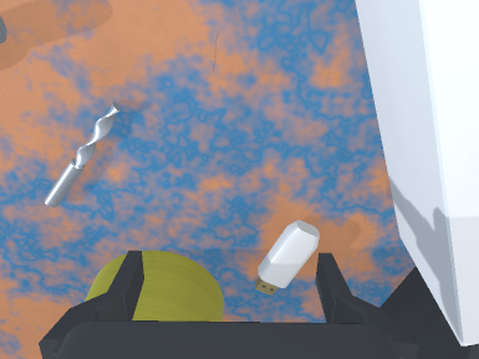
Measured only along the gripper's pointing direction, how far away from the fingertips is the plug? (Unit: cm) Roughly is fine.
4 centimetres
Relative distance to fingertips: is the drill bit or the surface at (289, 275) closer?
the surface at (289, 275)
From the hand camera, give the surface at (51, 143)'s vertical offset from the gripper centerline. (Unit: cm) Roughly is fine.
3 centimetres up
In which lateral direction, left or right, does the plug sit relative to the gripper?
right
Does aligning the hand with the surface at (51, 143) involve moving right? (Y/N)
N
